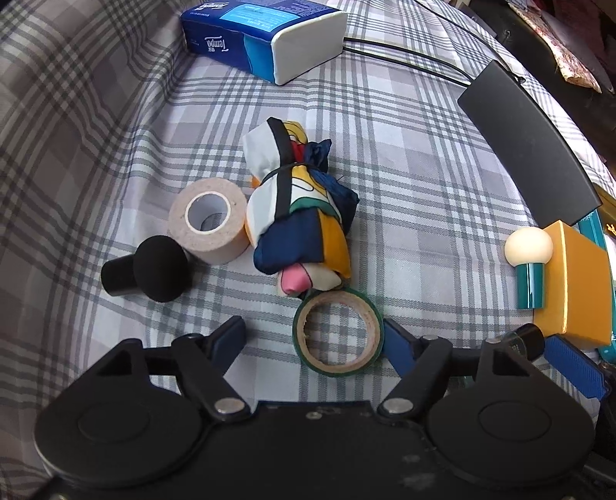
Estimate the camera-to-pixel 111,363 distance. around 72 millimetres
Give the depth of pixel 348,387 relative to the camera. around 145 millimetres
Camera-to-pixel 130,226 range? around 161 millimetres
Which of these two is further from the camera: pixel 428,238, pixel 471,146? pixel 471,146
